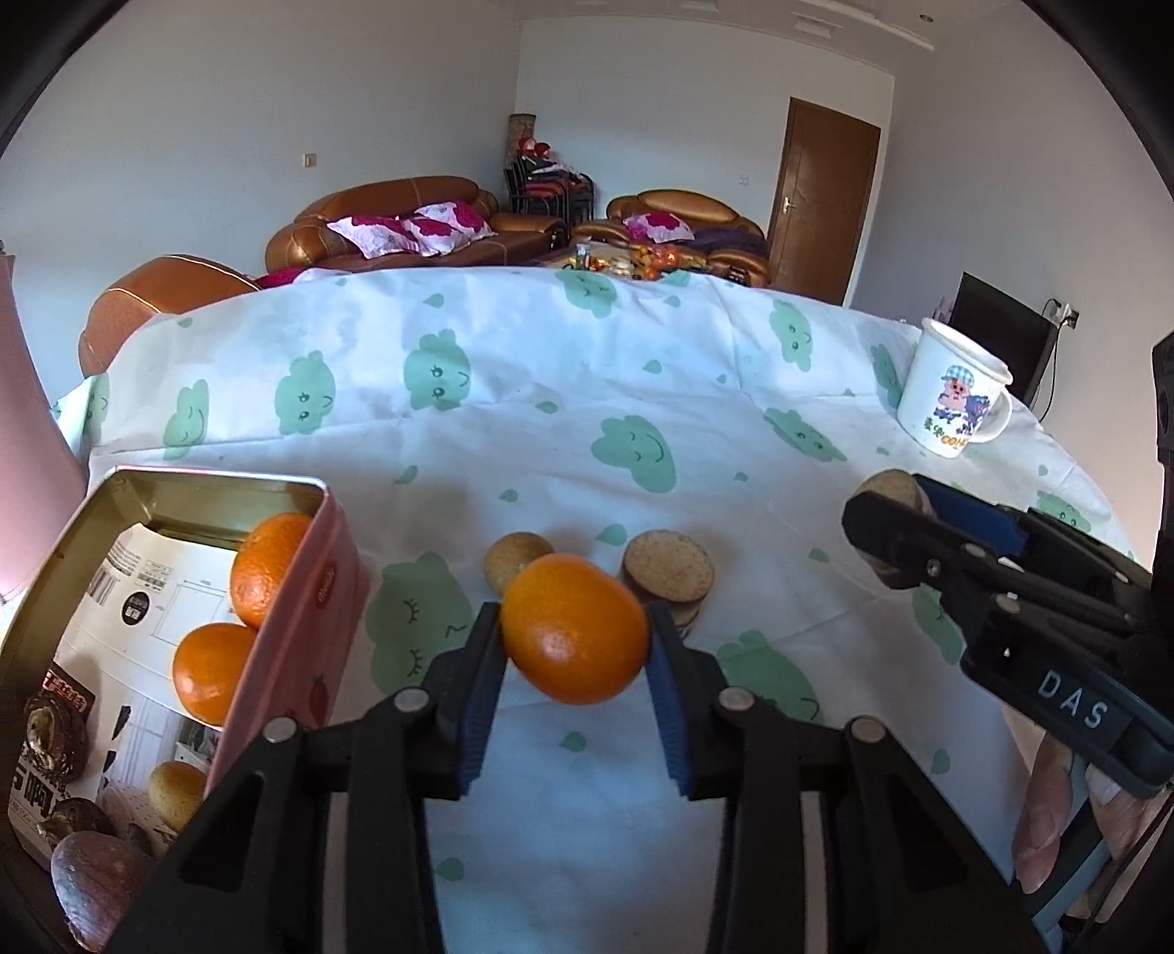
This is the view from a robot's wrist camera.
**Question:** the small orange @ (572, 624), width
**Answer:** Roughly 3.9 centimeters.

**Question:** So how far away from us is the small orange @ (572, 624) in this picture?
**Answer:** Roughly 10.0 centimeters.

